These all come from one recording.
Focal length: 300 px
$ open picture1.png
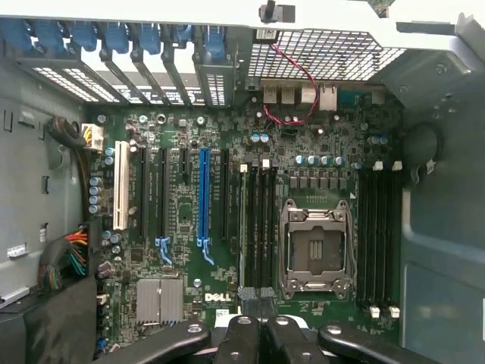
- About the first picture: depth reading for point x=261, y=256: 30.7 centimetres
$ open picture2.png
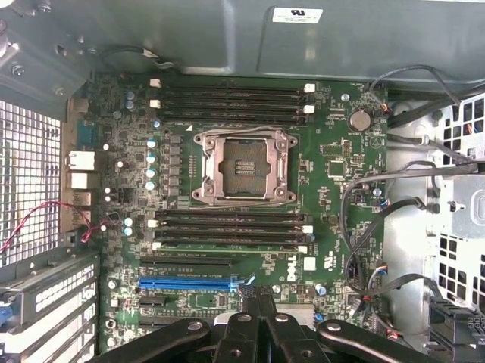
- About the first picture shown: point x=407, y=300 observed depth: 30.5 centimetres
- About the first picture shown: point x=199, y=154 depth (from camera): 30.9 centimetres
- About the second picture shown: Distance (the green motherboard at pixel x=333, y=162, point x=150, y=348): 26.1 centimetres
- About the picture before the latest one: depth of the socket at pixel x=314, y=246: 31.1 centimetres
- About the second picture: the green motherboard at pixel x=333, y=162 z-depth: 30.4 centimetres
